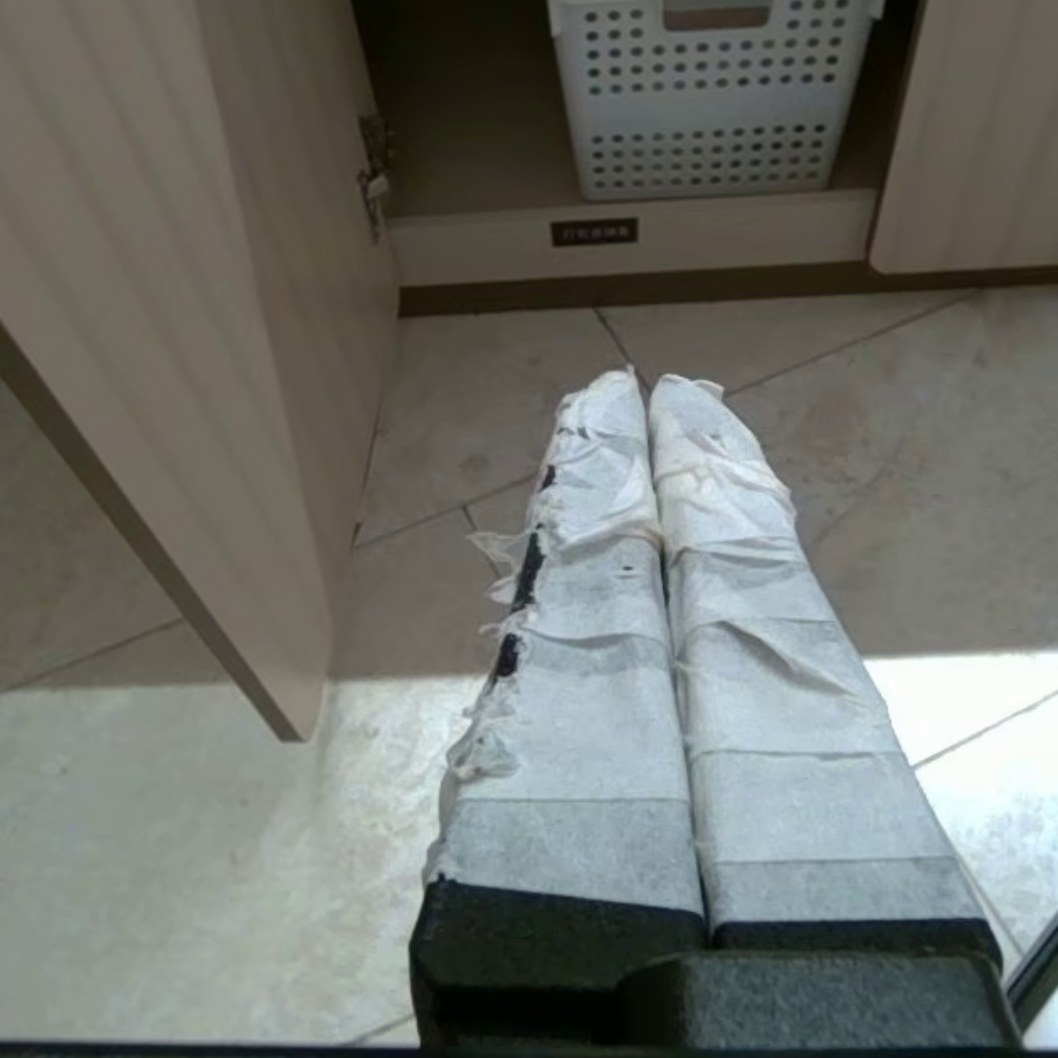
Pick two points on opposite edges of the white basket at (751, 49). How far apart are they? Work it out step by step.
Real span ≈ 23.0 cm
Edges: (562, 76), (867, 33)
Apparent span = sqrt((867 - 562)^2 + (76 - 33)^2) = 308 px
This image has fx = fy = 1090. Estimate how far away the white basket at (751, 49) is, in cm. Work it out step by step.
Distance = focal length * real span / apparent span = 1090 * 23.0 / 308 = 81.4 cm
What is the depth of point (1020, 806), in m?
0.702
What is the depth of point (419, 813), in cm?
73.3
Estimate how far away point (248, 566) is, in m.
0.610
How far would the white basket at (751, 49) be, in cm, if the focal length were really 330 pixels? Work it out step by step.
Distance = focal length * real span / apparent span = 330 * 23.0 / 308 = 24.6 cm
